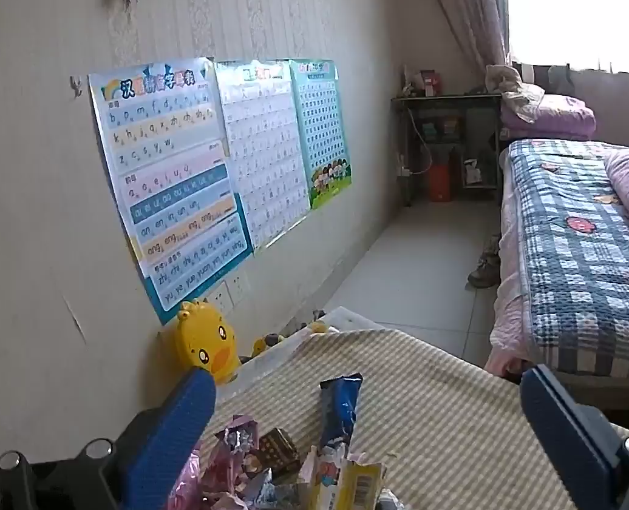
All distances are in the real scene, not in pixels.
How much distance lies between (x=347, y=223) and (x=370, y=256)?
0.794 feet

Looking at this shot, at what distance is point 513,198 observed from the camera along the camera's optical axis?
1061mm

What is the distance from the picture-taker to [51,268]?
581 mm

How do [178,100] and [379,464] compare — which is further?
[178,100]

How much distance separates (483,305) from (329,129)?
94.5 centimetres

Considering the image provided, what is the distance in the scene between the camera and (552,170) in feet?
3.592

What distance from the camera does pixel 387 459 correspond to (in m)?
0.366

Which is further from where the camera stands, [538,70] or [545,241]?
[538,70]

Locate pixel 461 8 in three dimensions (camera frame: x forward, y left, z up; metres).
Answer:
(1.944, -0.904, 1.658)

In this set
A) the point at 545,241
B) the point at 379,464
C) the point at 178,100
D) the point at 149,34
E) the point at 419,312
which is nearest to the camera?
the point at 379,464

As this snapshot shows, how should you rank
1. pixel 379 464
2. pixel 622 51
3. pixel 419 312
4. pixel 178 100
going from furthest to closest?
pixel 622 51 → pixel 419 312 → pixel 178 100 → pixel 379 464

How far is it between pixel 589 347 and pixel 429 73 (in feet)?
7.868

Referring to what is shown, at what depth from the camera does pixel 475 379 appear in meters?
0.439

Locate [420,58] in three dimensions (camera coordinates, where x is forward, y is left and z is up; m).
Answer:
(2.280, -0.696, 1.384)

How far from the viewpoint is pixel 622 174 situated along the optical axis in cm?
76.9

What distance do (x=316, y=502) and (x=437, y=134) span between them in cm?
246.4

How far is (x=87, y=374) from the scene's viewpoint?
64.2cm

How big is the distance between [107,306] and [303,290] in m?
0.803

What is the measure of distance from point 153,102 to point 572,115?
6.625ft

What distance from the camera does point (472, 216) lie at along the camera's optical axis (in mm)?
2055

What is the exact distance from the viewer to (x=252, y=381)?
532mm

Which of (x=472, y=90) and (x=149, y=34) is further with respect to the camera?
(x=472, y=90)

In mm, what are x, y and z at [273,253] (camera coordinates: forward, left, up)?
(1220, 134, 6)
